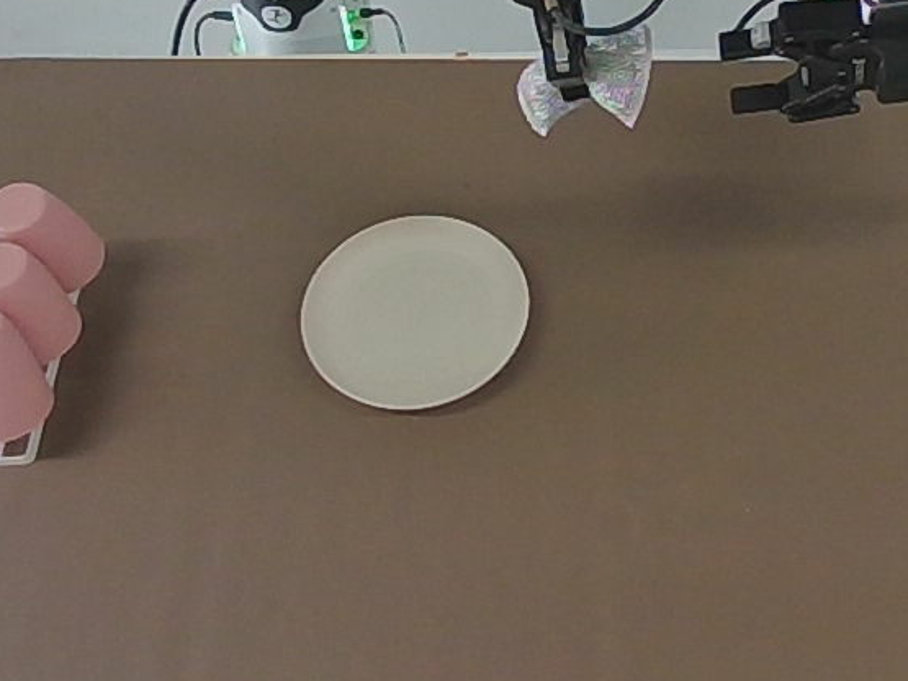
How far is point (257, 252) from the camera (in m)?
1.071
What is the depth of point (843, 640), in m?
0.850
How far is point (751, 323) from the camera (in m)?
1.032
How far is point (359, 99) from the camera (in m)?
1.205
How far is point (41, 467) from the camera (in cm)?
92.4
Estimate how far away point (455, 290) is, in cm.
104.1
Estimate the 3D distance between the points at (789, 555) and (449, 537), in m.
0.303
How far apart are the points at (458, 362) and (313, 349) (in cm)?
14.2
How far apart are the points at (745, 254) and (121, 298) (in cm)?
65.1
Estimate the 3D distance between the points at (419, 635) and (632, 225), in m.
0.476
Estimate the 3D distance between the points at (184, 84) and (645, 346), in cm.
65.4
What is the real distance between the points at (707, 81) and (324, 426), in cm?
61.4
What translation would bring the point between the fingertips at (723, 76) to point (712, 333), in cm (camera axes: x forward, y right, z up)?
23.2, 1.8, -22.1
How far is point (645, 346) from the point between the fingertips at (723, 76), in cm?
32.8
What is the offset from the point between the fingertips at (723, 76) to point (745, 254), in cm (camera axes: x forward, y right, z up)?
29.1, 6.0, -14.1
